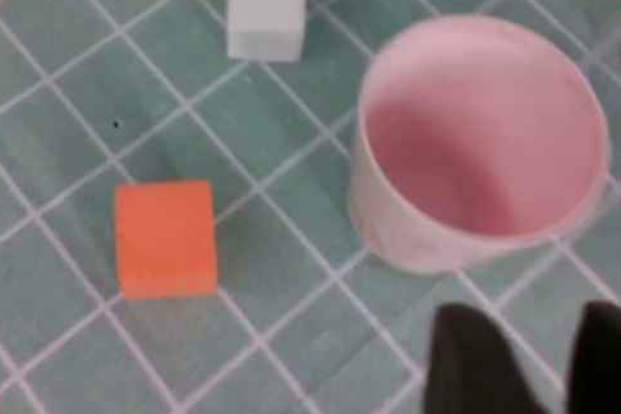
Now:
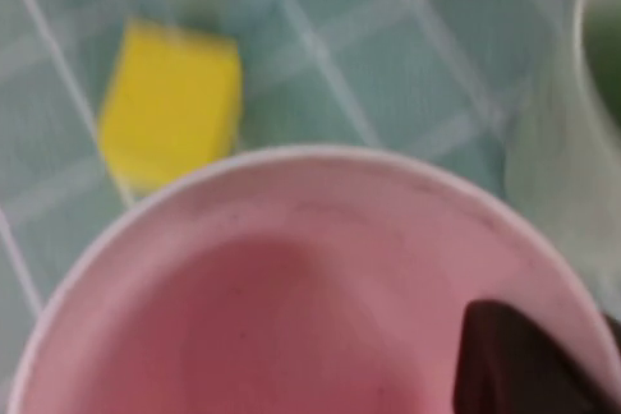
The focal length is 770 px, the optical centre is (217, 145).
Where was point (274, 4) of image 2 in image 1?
out of view
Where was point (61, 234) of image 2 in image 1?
out of view
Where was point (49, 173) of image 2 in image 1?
out of view
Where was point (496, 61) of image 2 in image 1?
out of view
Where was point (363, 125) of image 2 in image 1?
out of view
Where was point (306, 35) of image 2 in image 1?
out of view
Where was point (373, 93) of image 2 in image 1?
out of view
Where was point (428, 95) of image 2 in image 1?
out of view
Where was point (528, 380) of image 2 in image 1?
on the gripper
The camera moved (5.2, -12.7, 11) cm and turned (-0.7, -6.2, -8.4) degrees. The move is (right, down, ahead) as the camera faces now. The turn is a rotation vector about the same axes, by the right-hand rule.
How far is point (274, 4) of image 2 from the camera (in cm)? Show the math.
Match in image 1: out of view, so can't triangulate
Depth by eye: about 29.7 cm
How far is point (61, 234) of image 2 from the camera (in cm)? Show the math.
Match in image 1: out of view, so can't triangulate
Depth by eye: about 26.7 cm
